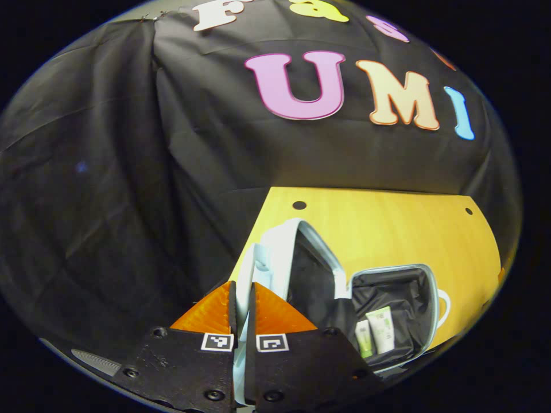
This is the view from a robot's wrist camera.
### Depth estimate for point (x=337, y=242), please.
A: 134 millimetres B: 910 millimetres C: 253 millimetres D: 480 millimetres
D: 480 millimetres

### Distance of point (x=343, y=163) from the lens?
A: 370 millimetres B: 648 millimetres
B: 648 millimetres

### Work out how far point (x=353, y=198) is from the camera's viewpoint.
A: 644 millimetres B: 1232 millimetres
A: 644 millimetres

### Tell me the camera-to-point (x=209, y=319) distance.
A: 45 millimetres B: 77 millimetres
B: 77 millimetres

